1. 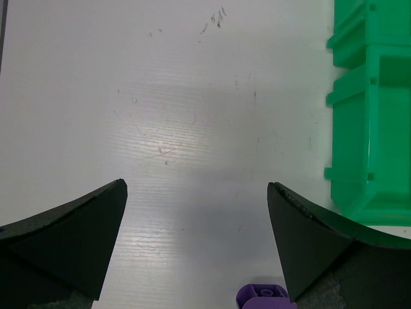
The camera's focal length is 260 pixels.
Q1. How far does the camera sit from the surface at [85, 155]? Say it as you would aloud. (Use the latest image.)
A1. Thirty centimetres

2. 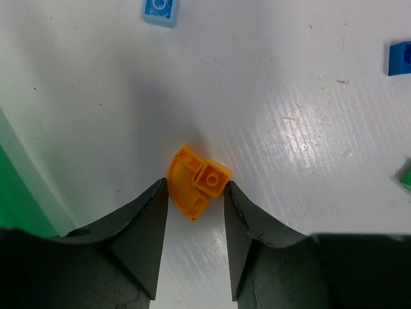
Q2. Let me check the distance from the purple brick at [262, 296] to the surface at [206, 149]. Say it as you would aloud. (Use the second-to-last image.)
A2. Seventeen centimetres

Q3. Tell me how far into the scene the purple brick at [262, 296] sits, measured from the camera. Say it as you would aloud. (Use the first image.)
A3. Twenty-seven centimetres

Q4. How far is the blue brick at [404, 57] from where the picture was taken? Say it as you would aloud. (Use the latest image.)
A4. Thirteen centimetres

